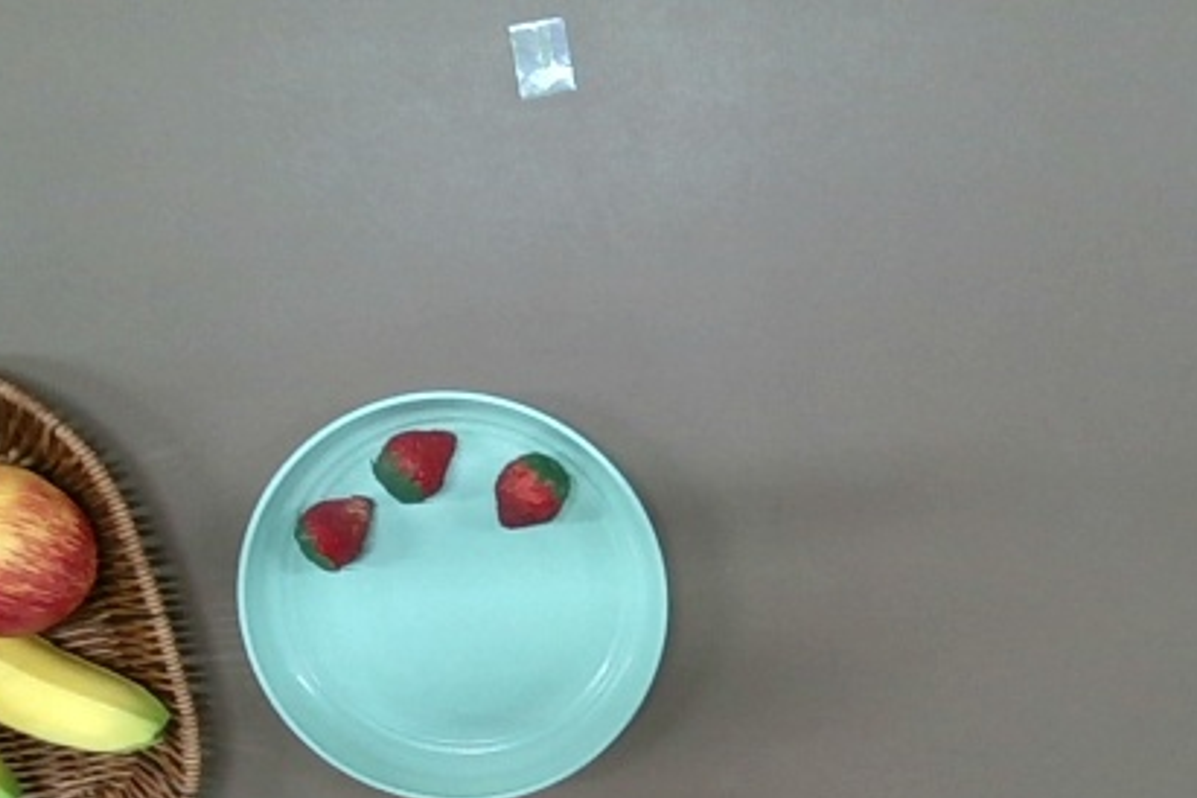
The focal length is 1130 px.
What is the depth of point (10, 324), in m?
0.510
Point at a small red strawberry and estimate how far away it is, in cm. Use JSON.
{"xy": [333, 528], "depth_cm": 50.5}
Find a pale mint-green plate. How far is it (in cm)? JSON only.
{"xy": [476, 659], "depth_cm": 54.8}
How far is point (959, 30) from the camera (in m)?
0.483
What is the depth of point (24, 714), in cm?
50.5
